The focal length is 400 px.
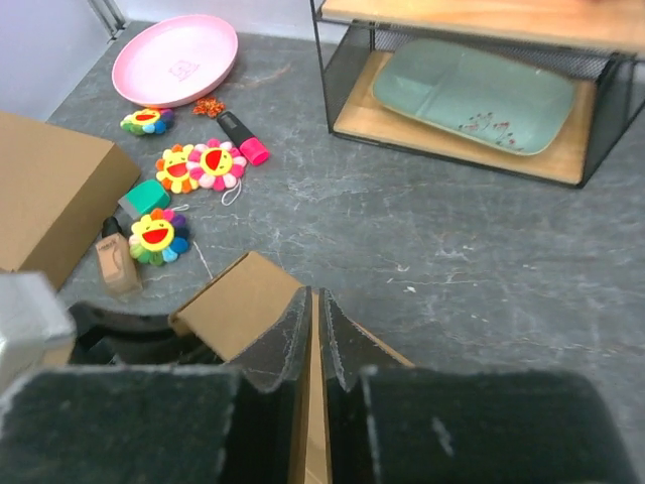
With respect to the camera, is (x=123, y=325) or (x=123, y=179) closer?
(x=123, y=325)

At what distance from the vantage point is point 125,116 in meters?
0.586

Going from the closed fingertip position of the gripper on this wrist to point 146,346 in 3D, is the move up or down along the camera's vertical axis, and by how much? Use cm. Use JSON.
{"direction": "down", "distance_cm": 3.4}

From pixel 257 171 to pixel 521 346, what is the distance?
35.2 centimetres

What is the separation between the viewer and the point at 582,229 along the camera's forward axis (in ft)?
1.324

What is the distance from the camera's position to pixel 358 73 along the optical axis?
52.7 centimetres

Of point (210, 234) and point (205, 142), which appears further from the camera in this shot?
point (205, 142)

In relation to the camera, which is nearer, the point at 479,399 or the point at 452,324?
the point at 479,399

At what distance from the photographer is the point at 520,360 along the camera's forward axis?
0.354m

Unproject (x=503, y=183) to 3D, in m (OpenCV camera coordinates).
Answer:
(0.206, -0.067, 0.442)

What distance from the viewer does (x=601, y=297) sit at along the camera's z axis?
36.9 cm

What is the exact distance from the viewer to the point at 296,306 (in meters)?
0.124

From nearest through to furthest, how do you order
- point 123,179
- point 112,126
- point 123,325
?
point 123,325 → point 123,179 → point 112,126

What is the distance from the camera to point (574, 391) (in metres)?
0.033

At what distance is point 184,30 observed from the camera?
63.9cm

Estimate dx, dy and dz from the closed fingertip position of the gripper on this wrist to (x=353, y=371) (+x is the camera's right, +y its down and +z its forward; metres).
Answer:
(0.008, 0.004, -0.074)

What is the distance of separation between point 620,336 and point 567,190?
160 mm

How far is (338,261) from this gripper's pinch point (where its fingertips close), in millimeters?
278

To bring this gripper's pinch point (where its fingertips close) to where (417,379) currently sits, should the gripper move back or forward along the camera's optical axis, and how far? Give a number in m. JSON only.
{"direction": "back", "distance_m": 0.115}

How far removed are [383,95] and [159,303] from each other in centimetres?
35.7

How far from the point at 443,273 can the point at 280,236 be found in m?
0.182

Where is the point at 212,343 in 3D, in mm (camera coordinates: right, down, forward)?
(-57, 53, 207)

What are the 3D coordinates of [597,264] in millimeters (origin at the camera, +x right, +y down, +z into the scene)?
(273, 21, 385)

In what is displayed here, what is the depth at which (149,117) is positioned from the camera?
54.7cm

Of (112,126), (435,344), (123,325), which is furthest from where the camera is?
(112,126)

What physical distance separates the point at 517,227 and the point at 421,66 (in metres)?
0.240

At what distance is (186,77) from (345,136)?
0.926ft
